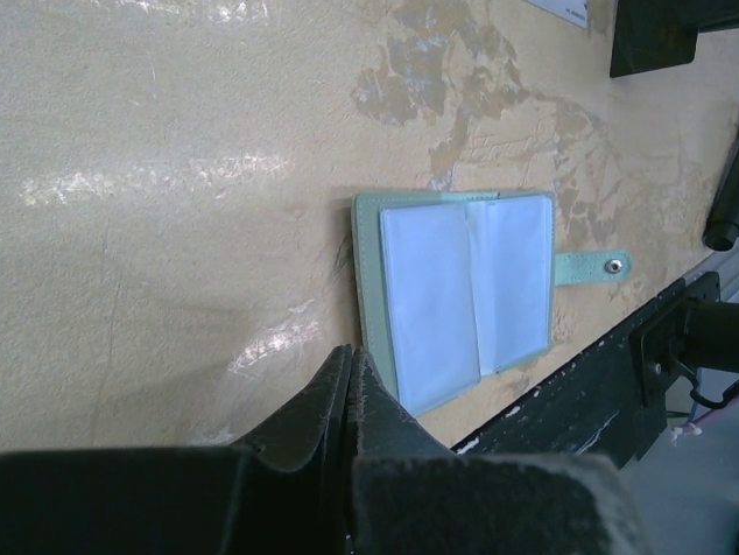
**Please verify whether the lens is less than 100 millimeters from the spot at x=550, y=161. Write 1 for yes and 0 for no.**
0

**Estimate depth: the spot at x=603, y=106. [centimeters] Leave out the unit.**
33.0

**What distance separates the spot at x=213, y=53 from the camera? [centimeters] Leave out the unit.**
16.0

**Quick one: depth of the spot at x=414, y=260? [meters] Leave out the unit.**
0.204

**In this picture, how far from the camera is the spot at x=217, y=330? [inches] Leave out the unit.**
6.5

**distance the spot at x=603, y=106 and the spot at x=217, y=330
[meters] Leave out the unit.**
0.316

